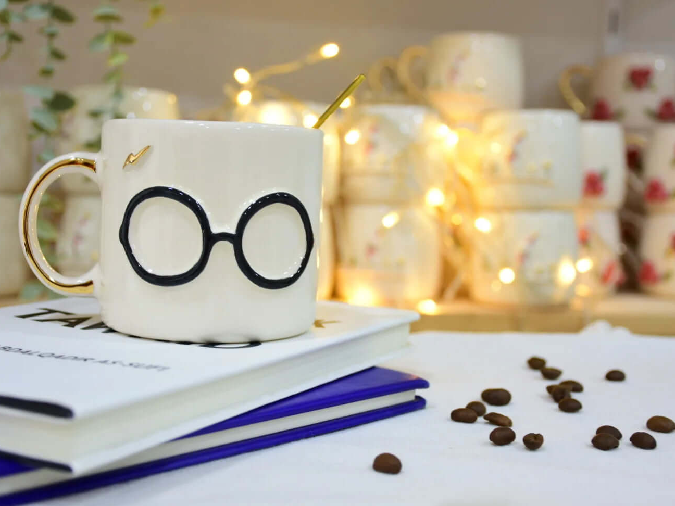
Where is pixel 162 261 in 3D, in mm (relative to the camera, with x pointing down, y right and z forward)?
(5, -93, 401)

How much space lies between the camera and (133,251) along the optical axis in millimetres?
408

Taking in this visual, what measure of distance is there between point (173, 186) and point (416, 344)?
0.29 meters

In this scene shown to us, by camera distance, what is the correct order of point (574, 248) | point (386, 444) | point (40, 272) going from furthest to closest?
point (574, 248) → point (40, 272) → point (386, 444)

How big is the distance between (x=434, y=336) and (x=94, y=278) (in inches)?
12.2

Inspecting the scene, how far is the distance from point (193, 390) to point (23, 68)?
891 millimetres

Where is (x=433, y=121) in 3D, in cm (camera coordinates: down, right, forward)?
(-17, 12, 98)

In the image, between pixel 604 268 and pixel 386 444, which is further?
pixel 604 268

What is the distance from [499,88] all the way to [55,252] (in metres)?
0.64

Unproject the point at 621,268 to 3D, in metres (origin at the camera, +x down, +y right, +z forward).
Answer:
(0.02, 0.44, 1.18)

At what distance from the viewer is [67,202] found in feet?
3.02

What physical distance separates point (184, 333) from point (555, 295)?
2.30 feet

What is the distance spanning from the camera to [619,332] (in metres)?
0.68

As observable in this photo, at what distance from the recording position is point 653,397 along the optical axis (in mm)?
483

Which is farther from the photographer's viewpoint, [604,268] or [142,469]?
[604,268]

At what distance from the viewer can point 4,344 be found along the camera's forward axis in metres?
0.37

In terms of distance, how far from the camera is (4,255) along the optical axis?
89cm

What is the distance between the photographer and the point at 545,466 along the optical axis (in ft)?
1.15

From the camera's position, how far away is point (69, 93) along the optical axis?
87 centimetres

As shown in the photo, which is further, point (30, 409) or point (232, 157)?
point (232, 157)

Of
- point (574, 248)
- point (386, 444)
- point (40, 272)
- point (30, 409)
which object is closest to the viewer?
point (30, 409)

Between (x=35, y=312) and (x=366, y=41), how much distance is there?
828mm

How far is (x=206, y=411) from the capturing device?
335 millimetres
